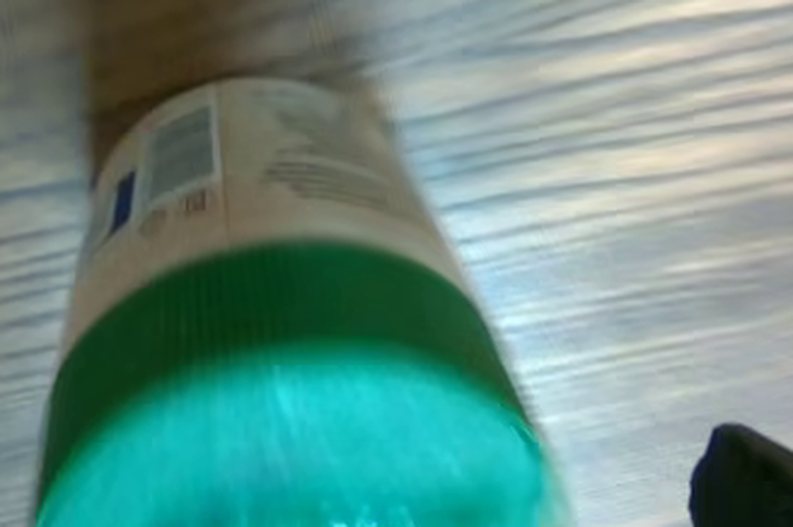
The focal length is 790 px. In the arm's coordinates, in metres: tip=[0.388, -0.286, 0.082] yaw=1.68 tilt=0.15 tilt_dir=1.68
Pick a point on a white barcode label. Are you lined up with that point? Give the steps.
White barcode label: pixel (180, 146)
Where the gripper would land: (303, 461)
Error right in the image ~ -0.014 m
Error up in the image ~ 0.020 m
Image right, in the arm's axes = (cos(yaw), sin(yaw)) = (cos(1.68), sin(1.68)) = (-0.109, 0.994)
Image up, in the arm's axes = (-sin(yaw), cos(yaw)) = (-0.994, -0.109)
Move = error right * image right + error up * image up = -0.014 * (-0.109, 0.994) + 0.020 * (-0.994, -0.109) = (-0.018, -0.016) m
New position = tip + move = (0.388, -0.286) + (-0.018, -0.016) = (0.370, -0.302) m
Distance to move = sqrt((-0.018)**2 + (-0.016)**2) = 0.024 m
Lined up (within 0.02 m)? 0.024 >= 0.02, so no
